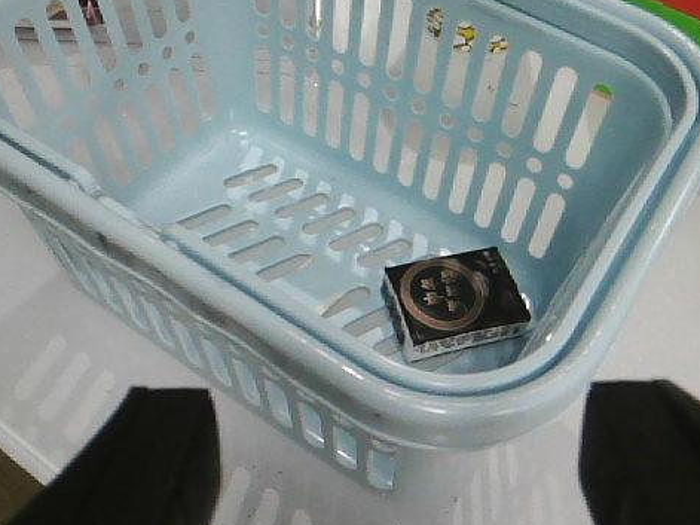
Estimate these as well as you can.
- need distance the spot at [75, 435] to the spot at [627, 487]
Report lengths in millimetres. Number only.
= 361
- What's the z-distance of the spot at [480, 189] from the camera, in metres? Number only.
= 0.427
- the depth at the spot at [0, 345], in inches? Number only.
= 16.8
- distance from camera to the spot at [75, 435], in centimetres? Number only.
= 39.8
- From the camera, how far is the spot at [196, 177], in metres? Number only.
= 0.493
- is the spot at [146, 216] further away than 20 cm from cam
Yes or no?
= yes
